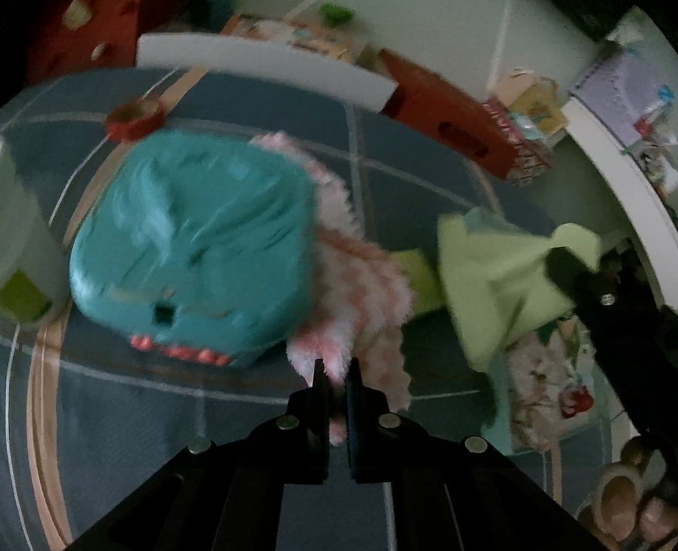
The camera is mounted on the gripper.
shallower of the spot at (481, 404) and the spot at (280, 281) ... the spot at (280, 281)
nearest pick (the spot at (377, 496), the spot at (439, 299)) ... the spot at (377, 496)
the spot at (336, 474) vs the spot at (244, 102) farther ... the spot at (244, 102)
the spot at (100, 318) distance from viewpoint ... 6 centimeters
